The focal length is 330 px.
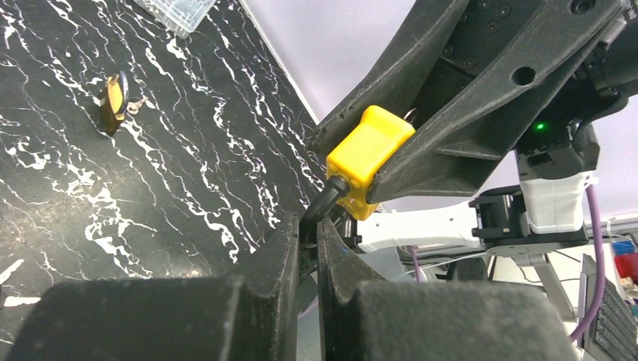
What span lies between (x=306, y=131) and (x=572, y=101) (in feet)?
1.953

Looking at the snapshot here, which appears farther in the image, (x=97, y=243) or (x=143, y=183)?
(x=143, y=183)

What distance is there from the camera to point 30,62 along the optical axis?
440 mm

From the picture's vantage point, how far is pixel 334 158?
0.447ft

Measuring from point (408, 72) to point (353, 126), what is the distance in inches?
1.59

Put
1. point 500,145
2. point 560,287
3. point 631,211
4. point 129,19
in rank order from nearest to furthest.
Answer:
point 500,145 → point 129,19 → point 631,211 → point 560,287

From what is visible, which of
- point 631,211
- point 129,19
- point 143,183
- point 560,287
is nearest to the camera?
point 143,183

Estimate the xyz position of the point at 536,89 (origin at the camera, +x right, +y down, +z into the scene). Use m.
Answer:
(0.100, -0.042, 0.143)

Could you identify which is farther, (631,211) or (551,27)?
(631,211)

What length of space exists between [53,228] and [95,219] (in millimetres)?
46

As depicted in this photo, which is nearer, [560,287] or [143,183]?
[143,183]

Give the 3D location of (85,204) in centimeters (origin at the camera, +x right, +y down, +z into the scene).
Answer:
(-31.0, 2.9, 43.8)

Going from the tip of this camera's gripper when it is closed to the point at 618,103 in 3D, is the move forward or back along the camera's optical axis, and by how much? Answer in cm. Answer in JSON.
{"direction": "forward", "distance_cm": 6.5}

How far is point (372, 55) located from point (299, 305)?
0.547 meters

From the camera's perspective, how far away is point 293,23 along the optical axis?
769 mm

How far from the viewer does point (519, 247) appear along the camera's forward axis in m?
0.453

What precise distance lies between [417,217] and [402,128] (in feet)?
1.414

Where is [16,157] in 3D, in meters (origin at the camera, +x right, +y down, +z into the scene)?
(-0.372, -0.033, 0.403)

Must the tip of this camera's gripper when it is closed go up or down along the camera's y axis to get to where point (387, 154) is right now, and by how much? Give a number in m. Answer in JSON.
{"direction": "up", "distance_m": 0.030}

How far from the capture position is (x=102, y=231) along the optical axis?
443 millimetres

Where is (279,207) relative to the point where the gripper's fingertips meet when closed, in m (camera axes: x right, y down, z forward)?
(-0.066, 0.030, 0.518)

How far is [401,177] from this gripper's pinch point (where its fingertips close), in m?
0.046

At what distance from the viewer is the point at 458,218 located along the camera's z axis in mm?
505

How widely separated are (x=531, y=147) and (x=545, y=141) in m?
0.011

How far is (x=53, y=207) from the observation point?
41.3 centimetres

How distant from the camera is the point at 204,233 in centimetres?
54.3

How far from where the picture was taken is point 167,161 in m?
0.533
